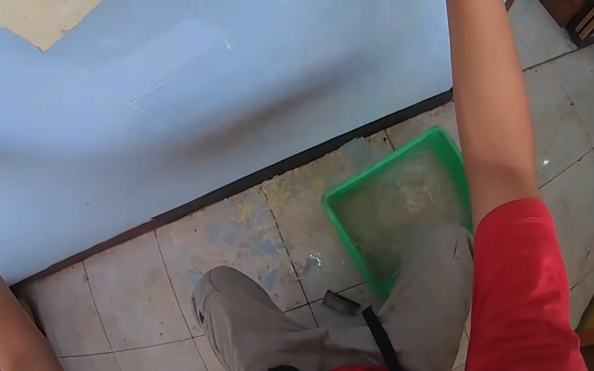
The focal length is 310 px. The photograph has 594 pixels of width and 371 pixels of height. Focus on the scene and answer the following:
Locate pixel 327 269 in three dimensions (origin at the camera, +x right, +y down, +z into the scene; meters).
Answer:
(0.086, 0.240, 0.841)

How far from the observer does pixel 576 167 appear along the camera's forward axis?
776mm

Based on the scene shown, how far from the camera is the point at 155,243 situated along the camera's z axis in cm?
93.2

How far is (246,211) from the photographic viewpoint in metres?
0.907

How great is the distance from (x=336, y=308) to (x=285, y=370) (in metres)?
0.353

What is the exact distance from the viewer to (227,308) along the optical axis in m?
0.551

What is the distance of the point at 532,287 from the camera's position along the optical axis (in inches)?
6.36

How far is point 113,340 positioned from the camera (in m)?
0.917

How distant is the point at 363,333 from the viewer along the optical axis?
0.534 metres

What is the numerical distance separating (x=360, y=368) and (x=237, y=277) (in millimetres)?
313

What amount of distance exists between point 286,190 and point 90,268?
854 millimetres

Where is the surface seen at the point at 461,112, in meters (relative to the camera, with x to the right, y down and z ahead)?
(0.148, -0.064, 0.241)

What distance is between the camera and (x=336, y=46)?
40.0 cm

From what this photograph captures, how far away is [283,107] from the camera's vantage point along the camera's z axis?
52.3cm

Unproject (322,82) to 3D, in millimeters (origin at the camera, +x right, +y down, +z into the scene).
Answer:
(42, -172, 491)
